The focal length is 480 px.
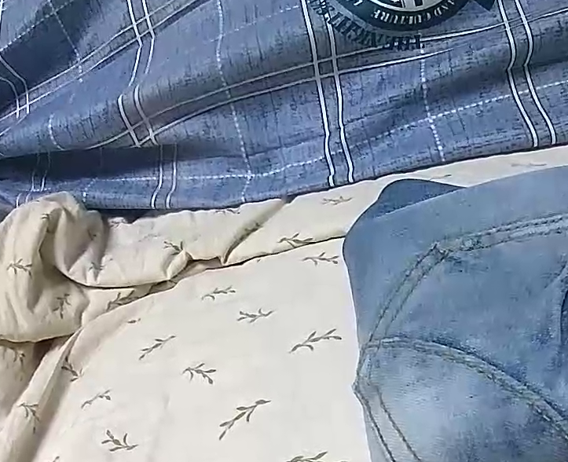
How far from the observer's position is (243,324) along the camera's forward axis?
276mm

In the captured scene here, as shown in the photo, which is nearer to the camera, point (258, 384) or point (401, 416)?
point (401, 416)

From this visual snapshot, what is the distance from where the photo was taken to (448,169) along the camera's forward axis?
34.2 centimetres

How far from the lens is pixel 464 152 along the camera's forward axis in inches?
13.65

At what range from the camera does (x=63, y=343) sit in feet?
1.087

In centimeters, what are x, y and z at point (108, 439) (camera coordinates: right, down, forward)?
(-10.0, 10.4, 23.2)

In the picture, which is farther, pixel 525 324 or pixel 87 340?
pixel 87 340

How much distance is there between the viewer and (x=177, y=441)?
0.213 m

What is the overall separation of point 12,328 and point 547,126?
42.3 centimetres

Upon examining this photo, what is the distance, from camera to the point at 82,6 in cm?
43.9

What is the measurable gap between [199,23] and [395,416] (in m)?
0.405

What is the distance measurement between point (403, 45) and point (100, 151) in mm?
273

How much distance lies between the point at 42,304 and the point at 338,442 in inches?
10.02

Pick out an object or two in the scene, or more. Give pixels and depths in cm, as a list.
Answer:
- cream leaf-print bedsheet (203,394): 23.6 cm
- blue plaid duvet (391,24): 36.3 cm

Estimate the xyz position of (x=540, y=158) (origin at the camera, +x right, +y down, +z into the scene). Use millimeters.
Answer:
(182, -63, 318)

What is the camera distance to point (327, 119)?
0.394 meters

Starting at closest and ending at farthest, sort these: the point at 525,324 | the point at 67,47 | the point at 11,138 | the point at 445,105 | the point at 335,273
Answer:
the point at 525,324 → the point at 335,273 → the point at 445,105 → the point at 11,138 → the point at 67,47

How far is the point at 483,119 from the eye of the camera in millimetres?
352
